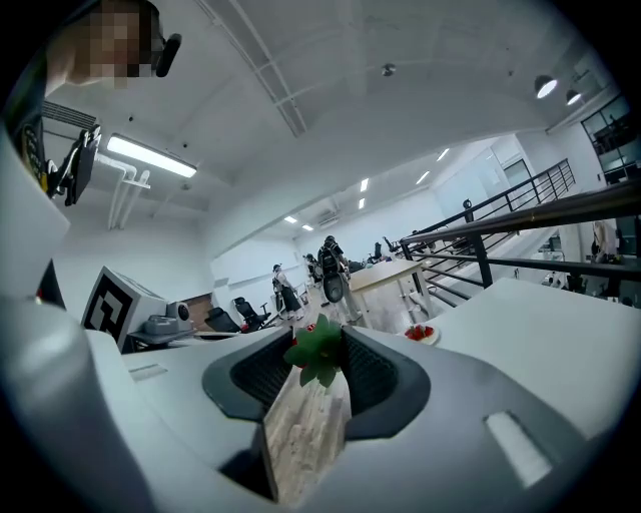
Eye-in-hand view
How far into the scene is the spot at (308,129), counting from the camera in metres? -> 2.26 metres
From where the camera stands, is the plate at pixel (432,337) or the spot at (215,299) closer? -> The plate at pixel (432,337)
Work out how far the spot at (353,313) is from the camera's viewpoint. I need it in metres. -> 2.57 metres
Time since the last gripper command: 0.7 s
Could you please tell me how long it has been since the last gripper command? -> 0.7 seconds
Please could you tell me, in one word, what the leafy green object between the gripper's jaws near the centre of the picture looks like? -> Strawberry
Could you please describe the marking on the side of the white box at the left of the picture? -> A black and white geometric design
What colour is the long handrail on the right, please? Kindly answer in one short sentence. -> The handrail is black.
